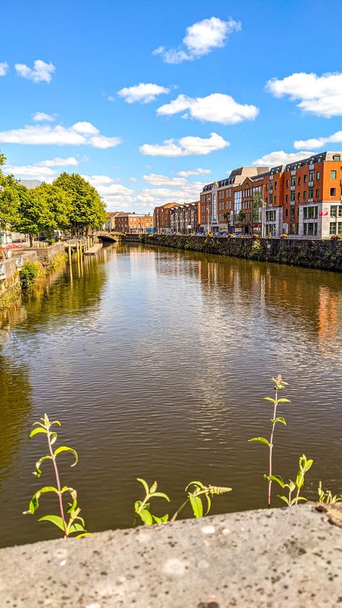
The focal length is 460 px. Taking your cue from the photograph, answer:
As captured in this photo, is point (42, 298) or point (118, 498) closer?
point (118, 498)

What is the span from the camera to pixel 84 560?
307 centimetres

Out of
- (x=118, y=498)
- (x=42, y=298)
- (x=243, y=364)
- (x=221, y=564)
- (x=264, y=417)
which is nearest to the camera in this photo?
(x=221, y=564)

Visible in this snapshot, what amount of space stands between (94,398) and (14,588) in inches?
455

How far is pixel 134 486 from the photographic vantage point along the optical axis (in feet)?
31.3

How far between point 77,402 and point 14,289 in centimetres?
2190

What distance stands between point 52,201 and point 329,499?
72.5 metres

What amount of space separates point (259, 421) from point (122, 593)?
33.7 feet

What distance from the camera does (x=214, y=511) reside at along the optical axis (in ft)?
28.2

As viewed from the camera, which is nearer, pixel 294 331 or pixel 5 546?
pixel 5 546

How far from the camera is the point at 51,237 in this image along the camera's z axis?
7919 cm

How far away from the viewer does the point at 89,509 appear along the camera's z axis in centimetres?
873

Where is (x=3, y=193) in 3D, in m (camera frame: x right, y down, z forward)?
(-12.71, -8.34, 35.19)

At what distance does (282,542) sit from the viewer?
3.19m

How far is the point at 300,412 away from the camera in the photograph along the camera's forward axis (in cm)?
1319

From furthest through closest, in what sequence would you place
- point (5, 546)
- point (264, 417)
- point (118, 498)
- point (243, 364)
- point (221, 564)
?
point (243, 364) > point (264, 417) > point (118, 498) > point (5, 546) > point (221, 564)

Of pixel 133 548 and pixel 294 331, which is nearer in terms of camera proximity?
pixel 133 548

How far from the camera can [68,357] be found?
18641mm

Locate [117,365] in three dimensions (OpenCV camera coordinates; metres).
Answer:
(-2.00, 2.33, 17.53)

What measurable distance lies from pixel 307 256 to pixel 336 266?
702cm

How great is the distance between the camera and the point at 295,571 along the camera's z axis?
2938 mm

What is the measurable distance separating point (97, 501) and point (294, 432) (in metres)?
5.50

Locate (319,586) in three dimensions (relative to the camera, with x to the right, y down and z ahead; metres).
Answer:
(0.91, 1.73, 2.85)
